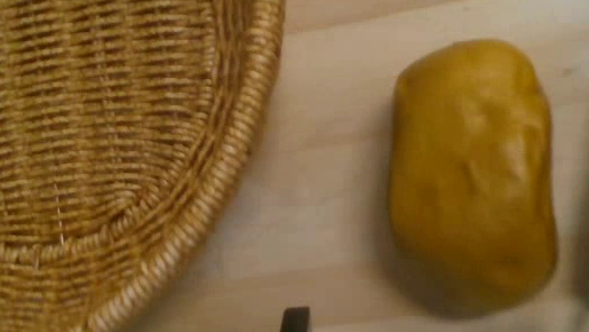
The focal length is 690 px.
The actual length of the potato is close to 9.3 centimetres.
To fit around the potato, the fingers should spread 5.2 centimetres.
